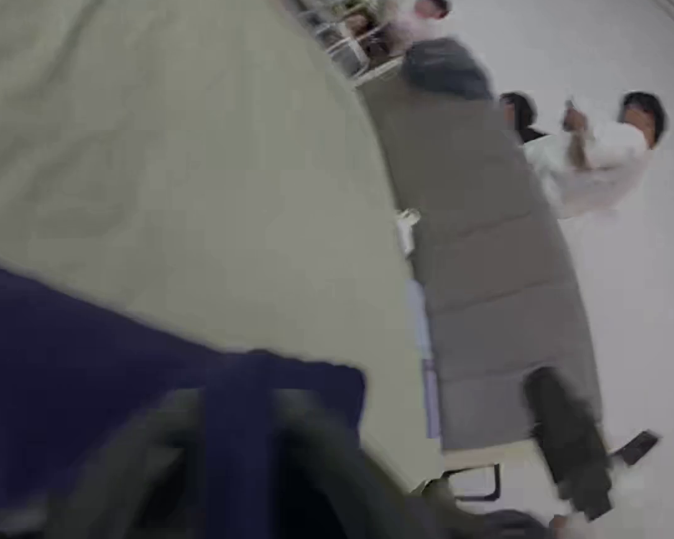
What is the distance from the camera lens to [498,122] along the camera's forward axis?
0.85 metres

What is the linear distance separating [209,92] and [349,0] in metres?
2.92

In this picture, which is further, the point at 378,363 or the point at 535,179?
the point at 535,179

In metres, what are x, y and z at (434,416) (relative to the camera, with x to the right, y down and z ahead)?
(0.229, 0.324, 0.745)

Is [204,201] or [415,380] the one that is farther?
[415,380]

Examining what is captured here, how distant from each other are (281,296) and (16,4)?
343 millimetres

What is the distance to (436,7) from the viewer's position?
2344 millimetres

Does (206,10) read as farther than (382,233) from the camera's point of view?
No

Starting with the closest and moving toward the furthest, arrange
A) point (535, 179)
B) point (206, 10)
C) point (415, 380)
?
1. point (206, 10)
2. point (415, 380)
3. point (535, 179)

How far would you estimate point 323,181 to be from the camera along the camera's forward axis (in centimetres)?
51.2

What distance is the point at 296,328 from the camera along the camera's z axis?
34.5 cm

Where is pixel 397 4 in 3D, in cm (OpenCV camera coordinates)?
(61.4, -207.4, 232.8)

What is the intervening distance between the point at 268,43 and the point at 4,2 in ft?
1.51

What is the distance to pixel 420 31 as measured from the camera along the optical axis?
255.6 cm

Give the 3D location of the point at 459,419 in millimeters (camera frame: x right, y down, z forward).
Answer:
(285, 328, 731)

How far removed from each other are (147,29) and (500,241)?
2.599 feet

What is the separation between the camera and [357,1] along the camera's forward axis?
237.0cm

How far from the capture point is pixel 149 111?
0.23 m

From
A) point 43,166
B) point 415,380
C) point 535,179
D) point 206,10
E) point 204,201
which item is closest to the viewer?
point 43,166

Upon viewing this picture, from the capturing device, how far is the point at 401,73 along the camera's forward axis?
1.03m

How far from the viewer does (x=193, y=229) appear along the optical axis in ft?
0.82

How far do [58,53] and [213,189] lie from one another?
170mm

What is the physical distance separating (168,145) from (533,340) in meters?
0.77
